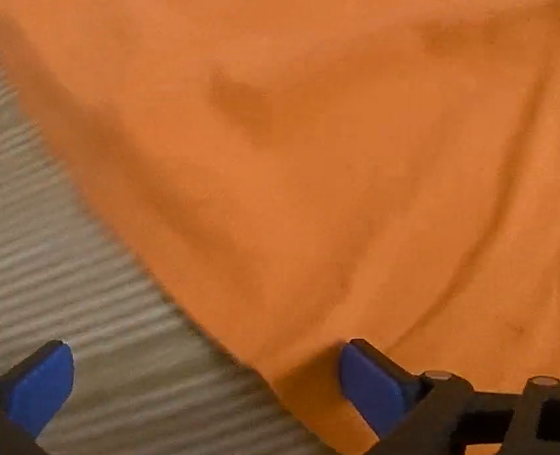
From where the picture was taken, pixel column 551, row 143 is about 0.170 meters away.
The photo places pixel column 264, row 156 at a depth of 0.167 meters.
In this image, the depth of pixel column 182, row 30 is roughly 0.189 meters.
The camera is separated from pixel column 108, row 275 by 0.155 meters.
The distance between the camera and pixel column 416, row 256 comes out to 0.155 meters.
The 3D distance between pixel column 551, row 143 and pixel column 416, row 256 comes to 0.076 meters.
From the viewpoint of this photo, pixel column 65, row 118 is 0.175 meters away.
From where the picture was taken, pixel column 180, row 268 is about 0.154 meters away.
